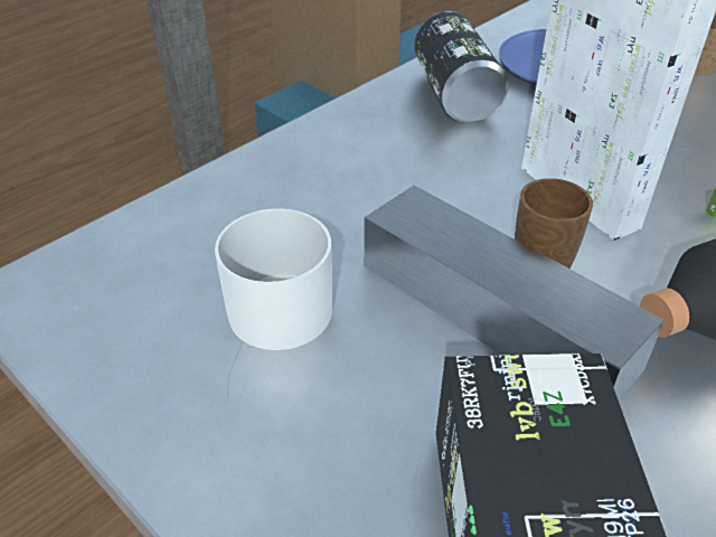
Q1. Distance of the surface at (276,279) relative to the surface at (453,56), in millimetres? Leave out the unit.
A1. 298

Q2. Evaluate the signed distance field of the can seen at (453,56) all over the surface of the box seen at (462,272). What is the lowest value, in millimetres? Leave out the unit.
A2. 169

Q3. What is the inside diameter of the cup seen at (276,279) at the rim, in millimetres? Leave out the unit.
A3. 73

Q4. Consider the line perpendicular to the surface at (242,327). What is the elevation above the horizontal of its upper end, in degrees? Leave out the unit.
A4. 2

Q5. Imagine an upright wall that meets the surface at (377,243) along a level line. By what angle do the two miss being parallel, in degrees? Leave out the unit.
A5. 0

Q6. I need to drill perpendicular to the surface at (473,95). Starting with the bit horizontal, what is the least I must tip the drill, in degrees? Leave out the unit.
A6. 0

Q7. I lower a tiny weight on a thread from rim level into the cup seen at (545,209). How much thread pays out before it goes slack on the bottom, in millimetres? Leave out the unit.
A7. 65

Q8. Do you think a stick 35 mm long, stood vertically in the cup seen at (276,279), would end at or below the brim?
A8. Yes

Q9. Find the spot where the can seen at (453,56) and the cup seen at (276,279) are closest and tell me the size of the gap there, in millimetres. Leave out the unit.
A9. 250

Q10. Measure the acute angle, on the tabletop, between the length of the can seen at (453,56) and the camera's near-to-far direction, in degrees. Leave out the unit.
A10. 10

